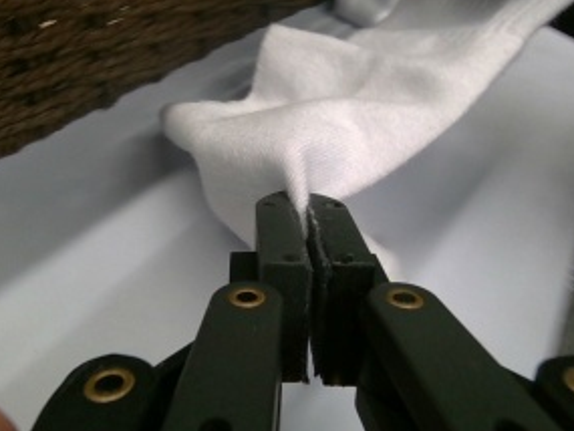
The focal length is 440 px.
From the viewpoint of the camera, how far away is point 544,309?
0.538 feet

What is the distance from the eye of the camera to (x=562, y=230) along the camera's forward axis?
195mm

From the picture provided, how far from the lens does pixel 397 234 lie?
166 millimetres

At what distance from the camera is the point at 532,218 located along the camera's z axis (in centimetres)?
19.5

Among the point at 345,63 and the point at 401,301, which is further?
the point at 345,63

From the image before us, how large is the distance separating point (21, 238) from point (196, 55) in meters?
0.111

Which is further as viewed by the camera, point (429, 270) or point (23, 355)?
point (429, 270)

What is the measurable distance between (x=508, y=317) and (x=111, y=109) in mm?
163

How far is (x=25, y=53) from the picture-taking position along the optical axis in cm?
12.3

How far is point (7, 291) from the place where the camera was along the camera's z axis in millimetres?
112

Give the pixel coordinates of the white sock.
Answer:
(351, 103)

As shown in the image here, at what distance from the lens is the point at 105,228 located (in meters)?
0.132

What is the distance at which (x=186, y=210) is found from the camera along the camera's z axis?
0.476ft

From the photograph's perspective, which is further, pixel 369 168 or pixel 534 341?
pixel 534 341

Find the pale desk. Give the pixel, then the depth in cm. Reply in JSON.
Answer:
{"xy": [31, 274], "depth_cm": 11.7}

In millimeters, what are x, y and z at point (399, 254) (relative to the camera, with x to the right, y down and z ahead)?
(40, 14, 160)

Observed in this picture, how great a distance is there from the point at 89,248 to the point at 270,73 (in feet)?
0.284

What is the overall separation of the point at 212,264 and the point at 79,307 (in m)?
0.040

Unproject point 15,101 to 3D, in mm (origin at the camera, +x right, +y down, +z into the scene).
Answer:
(-84, -35, 129)
